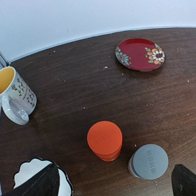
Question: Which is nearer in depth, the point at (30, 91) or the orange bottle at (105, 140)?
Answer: The orange bottle at (105, 140)

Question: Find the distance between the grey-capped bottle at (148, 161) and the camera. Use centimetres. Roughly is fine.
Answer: 17 cm

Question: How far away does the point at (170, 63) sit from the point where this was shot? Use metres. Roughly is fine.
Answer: 0.39 m

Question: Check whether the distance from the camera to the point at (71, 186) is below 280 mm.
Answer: Yes

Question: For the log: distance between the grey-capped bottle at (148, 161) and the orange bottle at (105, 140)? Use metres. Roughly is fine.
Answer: 0.07 m

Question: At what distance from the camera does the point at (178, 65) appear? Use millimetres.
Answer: 386 mm

